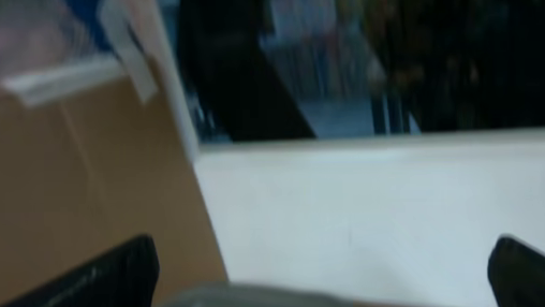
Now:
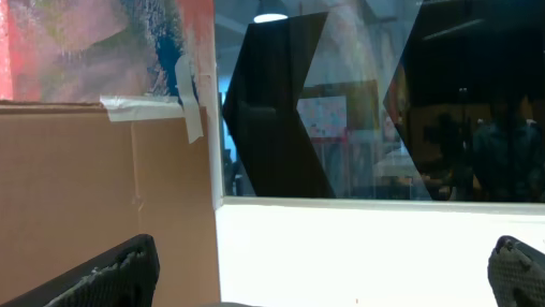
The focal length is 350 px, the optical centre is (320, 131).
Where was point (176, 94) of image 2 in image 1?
[109, 49]
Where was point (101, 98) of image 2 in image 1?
[5, 81]
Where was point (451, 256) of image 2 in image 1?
[446, 192]
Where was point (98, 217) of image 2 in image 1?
[49, 215]
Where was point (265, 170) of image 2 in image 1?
[238, 116]
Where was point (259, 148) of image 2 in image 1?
[226, 93]
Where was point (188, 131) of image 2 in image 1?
[137, 89]
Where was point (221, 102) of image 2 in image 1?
[172, 44]
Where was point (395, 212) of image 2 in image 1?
[384, 151]
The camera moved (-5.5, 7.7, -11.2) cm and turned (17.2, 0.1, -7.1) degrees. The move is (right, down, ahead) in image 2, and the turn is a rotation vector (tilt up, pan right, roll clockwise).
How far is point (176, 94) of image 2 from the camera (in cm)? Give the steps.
In image 1: (109, 49)
Lens distortion: small
With the camera's turn undone = (109, 49) rotated by (-17.2, -0.1, 7.1) degrees = (120, 131)
Parallax in x = 120 − 176 = -56 px
Pixels from centre = 120 − 320 = -200 px
Depth = (focal length × move right − pixels from centre × move ahead) / parallax = (350 × (-5.5) − (-200) × (-11.2)) / (-56) = (-1925 − 2240) / (-56) = -4165 / (-56) = 74.4 cm
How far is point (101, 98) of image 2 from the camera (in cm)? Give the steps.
In image 1: (5, 81)
Lens distortion: small
With the camera's turn undone = (5, 81) rotated by (-17.2, -0.1, 7.1) degrees = (10, 148)
Parallax in x = 10 − 101 = -91 px
Pixels from centre = 10 − 320 = -310 px
Depth = (focal length × move right − pixels from centre × move ahead) / parallax = (350 × (-5.5) − (-310) × (-11.2)) / (-91) = (-1925 − 3472) / (-91) = -5397 / (-91) = 59.3 cm
